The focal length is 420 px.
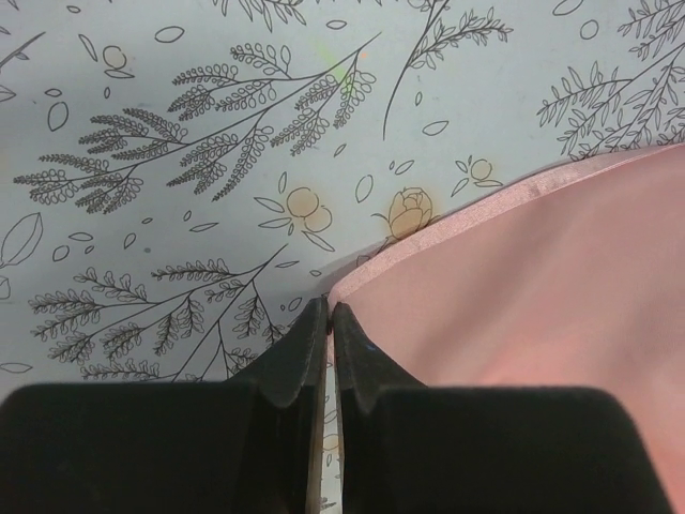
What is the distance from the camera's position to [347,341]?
0.103m

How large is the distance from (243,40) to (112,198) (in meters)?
0.062

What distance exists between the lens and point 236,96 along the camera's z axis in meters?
0.125

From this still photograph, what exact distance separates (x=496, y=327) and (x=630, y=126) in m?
0.090

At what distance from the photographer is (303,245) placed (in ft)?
0.480

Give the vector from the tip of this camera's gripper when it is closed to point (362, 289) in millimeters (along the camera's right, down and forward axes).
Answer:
(12, -7, 7)

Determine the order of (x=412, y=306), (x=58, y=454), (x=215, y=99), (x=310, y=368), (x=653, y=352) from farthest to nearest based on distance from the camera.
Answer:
(x=653, y=352) → (x=412, y=306) → (x=215, y=99) → (x=310, y=368) → (x=58, y=454)

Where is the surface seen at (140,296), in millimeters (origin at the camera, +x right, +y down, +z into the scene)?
(-66, 12, 142)

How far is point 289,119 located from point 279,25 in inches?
1.03

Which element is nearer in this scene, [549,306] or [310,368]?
[310,368]

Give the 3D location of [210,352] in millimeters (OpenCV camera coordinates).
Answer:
(-46, 34, 155)

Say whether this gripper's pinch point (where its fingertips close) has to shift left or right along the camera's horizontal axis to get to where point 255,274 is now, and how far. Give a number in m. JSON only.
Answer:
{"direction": "left", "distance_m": 0.026}

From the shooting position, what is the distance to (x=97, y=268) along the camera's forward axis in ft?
0.447

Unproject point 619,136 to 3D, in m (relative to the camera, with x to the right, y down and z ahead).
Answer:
(0.105, -0.046, 0.152)

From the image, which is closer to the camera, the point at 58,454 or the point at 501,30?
the point at 58,454

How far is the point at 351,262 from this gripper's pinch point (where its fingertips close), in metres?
0.019

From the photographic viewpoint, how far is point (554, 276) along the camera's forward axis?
6.68 inches

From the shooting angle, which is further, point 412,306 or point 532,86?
point 412,306

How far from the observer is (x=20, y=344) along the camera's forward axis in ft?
0.463

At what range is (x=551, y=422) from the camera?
32 millimetres

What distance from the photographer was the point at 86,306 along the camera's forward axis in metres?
0.140

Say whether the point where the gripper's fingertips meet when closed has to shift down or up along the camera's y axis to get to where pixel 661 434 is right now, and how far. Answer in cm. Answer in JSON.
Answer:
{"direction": "down", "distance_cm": 7.4}

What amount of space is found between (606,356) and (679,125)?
0.335 feet

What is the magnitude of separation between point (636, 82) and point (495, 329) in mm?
103

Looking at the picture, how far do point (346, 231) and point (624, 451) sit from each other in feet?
0.394

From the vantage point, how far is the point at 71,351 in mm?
145

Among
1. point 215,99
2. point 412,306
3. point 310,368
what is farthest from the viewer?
point 412,306
